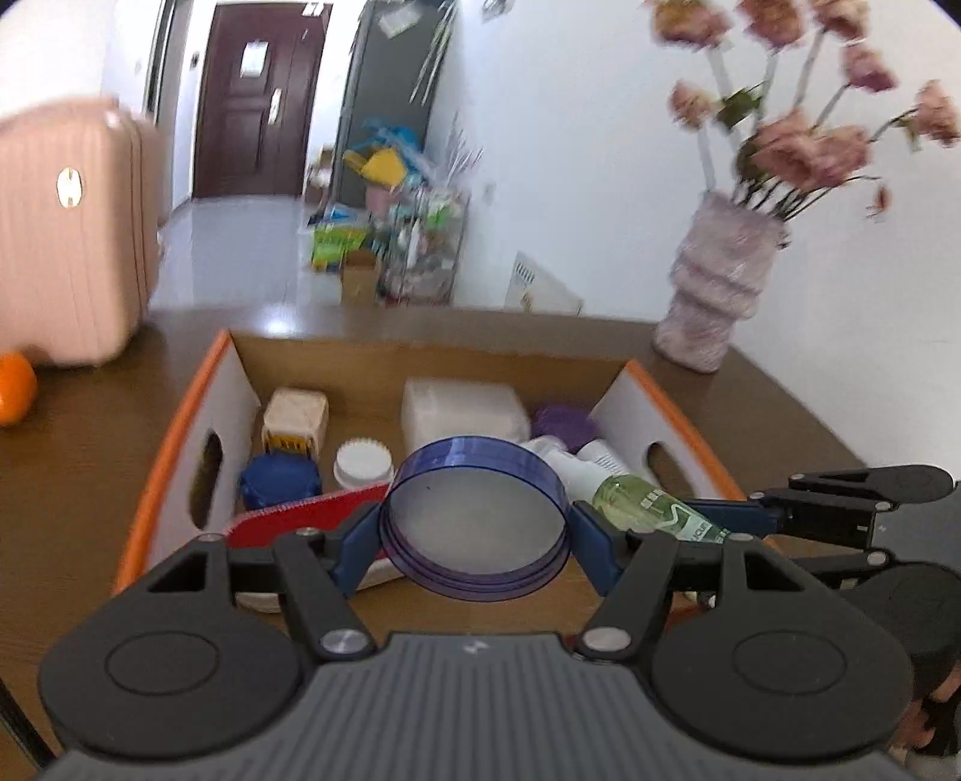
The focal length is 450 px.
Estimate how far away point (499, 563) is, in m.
0.14
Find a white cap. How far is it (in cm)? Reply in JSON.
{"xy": [361, 465], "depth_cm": 28.0}
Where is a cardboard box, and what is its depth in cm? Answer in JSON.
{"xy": [358, 270], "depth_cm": 194.9}
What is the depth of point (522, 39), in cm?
136.1
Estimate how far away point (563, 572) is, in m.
0.26
